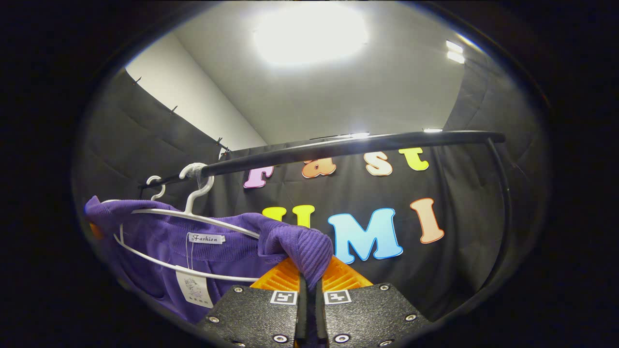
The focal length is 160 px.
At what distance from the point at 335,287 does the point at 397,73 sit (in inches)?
100.12

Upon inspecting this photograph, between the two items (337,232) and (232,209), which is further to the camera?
(232,209)

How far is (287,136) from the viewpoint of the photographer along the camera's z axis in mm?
2903

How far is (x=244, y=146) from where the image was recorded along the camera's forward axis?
2.496 m

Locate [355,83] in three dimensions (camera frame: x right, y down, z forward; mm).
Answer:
(648, -1517, 1774)

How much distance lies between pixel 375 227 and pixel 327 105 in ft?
7.130

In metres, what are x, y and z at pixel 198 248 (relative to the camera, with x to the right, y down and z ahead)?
(-0.152, 0.109, 0.150)

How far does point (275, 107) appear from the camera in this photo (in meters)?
2.244

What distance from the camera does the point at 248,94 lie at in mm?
1966

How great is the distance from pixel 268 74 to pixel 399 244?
2457 mm

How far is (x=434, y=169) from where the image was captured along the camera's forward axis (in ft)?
2.616

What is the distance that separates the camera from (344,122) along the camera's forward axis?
8.200 feet

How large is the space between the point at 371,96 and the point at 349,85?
40.2 cm

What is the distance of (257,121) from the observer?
2535 millimetres

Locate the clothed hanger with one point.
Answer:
[190,216]

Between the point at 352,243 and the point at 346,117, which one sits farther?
the point at 346,117

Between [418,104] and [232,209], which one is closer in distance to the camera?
[232,209]

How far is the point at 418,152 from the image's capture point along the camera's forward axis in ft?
3.015
